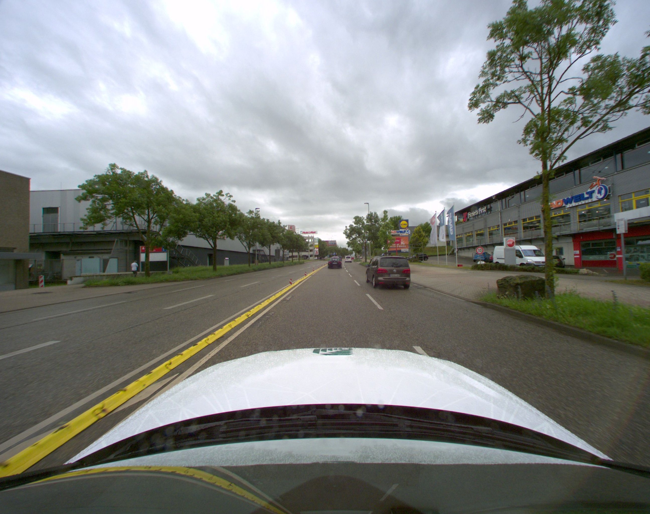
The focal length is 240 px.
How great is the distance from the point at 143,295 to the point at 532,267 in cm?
2479

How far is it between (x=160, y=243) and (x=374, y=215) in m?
26.3

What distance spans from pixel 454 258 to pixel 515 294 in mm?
42731

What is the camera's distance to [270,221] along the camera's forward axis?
152 ft

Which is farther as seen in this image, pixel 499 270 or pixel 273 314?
pixel 499 270

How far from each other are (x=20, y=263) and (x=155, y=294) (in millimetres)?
21867

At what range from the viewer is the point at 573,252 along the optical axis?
92.6 ft

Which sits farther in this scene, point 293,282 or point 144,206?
point 144,206

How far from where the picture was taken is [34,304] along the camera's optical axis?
1027cm

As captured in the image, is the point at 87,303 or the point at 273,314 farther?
the point at 87,303

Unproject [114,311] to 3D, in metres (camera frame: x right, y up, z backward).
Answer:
(-7.05, -1.81, -7.99)

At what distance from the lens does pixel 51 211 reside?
32964mm

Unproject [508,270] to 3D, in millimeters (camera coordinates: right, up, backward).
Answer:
(12895, -1042, -17482)

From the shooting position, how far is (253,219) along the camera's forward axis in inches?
1396

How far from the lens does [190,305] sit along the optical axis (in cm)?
833

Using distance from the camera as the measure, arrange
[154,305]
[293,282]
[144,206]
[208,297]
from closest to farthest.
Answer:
[154,305], [208,297], [293,282], [144,206]

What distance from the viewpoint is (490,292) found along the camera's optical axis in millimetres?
7817

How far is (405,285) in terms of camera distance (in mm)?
11485

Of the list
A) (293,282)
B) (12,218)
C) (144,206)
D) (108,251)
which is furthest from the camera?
(108,251)

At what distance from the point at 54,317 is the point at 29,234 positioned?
82.4ft

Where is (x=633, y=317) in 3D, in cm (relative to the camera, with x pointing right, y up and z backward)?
(562, -113, -450)

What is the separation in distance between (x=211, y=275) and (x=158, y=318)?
18.4m

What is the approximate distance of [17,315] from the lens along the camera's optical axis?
8094 mm
